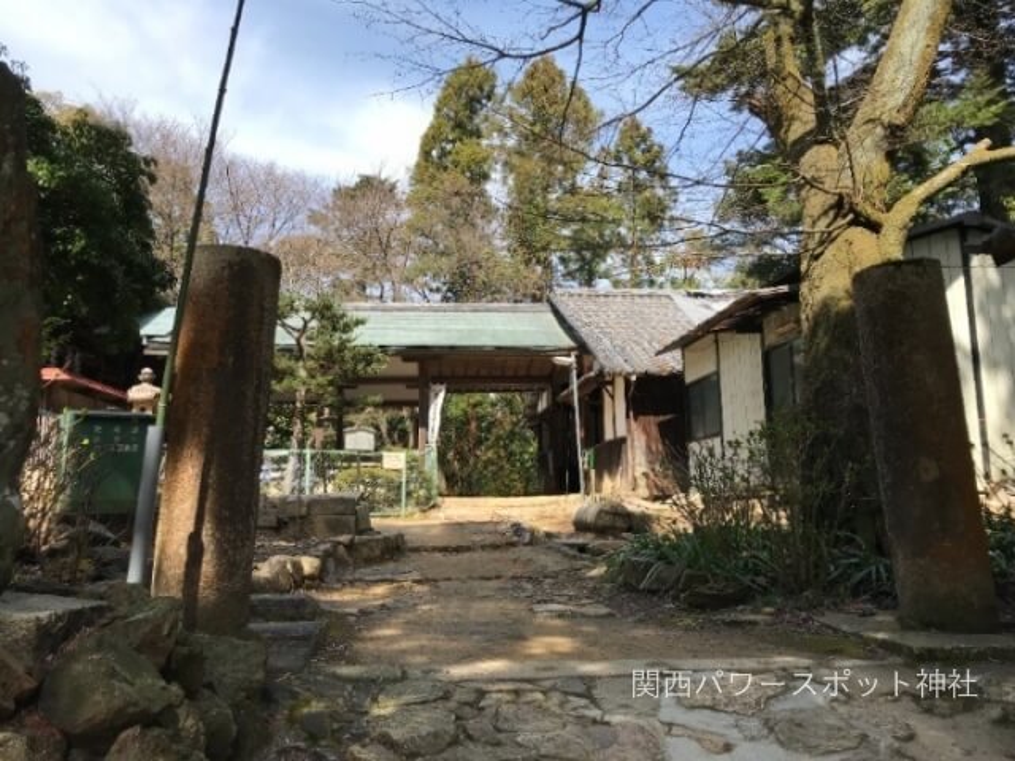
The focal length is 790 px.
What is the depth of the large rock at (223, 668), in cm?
306.6
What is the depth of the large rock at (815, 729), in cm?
314.8
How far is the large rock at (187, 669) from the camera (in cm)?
272.1
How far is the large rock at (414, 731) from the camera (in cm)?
305.5
